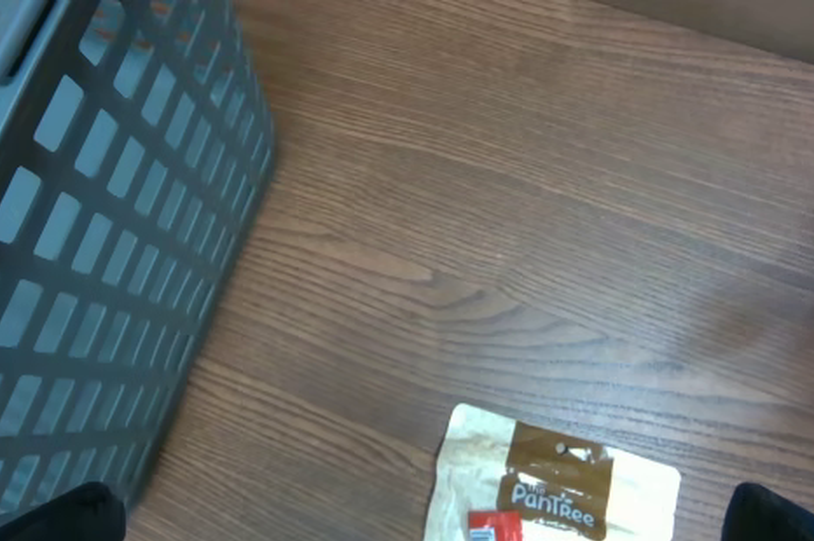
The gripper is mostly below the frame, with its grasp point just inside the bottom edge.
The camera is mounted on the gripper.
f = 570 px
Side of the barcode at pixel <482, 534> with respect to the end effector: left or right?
right

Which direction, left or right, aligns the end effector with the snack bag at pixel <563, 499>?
right

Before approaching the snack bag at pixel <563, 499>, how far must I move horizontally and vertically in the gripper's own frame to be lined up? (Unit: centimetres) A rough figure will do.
10 cm right; 20 cm down

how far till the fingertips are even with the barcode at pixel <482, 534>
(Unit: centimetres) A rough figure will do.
around 19 cm

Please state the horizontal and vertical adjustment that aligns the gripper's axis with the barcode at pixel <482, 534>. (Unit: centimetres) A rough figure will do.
4 cm right; 21 cm down

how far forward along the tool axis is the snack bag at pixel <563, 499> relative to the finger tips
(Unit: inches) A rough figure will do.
around 8 in

